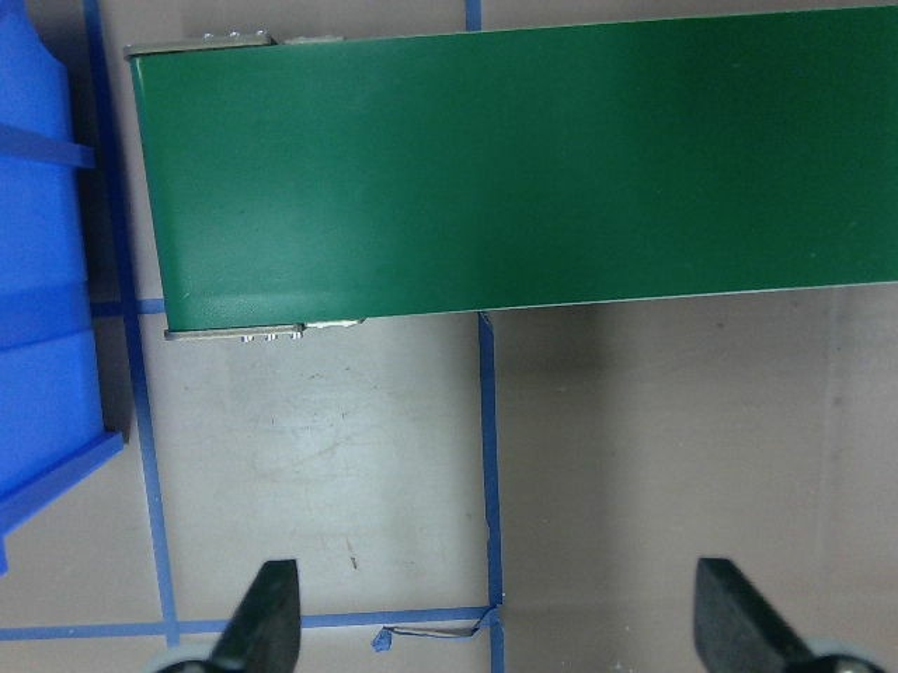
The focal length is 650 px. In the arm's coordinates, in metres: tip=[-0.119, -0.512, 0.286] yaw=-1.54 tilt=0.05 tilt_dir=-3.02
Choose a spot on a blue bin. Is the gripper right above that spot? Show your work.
Blue bin: pixel (54, 442)
Going straight down, the gripper lands at: (469, 356)
Error right in the image ≈ -0.247 m
Error up in the image ≈ -0.036 m
Image right, in the arm's axes = (cos(yaw), sin(yaw)) = (cos(-1.54), sin(-1.54)) = (0.031, -1.000)
Image up, in the arm's axes = (-sin(yaw), cos(yaw)) = (1.000, 0.031)
Move = error right × image right + error up × image up = -0.247 × (0.031, -1.000) + (-0.036) × (1.000, 0.031) = (-0.044, 0.246) m
New position = tip + move = (-0.119, -0.512) + (-0.044, 0.246) = (-0.163, -0.266) m
Length of the move = √((-0.044)² + 0.246²) = 0.250 m
Lined up (within 0.02 m)? 0.250 ≥ 0.02, so no
